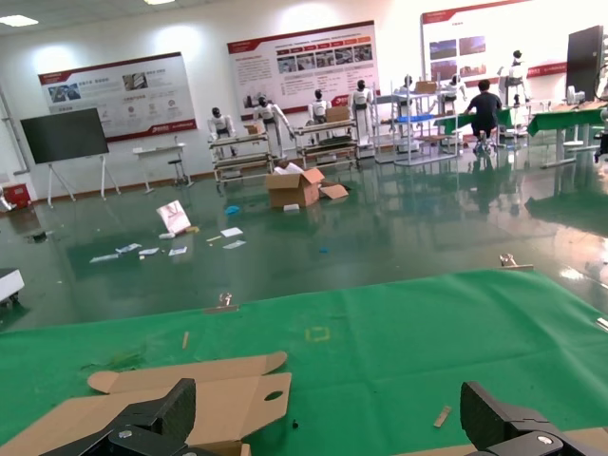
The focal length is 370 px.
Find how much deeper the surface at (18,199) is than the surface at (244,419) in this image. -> It's 5.75 m farther away.
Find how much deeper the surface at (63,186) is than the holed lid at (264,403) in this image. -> It's 6.01 m farther away.
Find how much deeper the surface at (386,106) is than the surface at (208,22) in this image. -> It's 0.94 m farther away.
